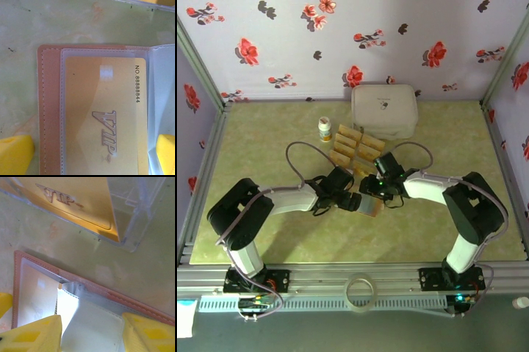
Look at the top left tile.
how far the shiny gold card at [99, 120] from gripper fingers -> About 0.3 in.
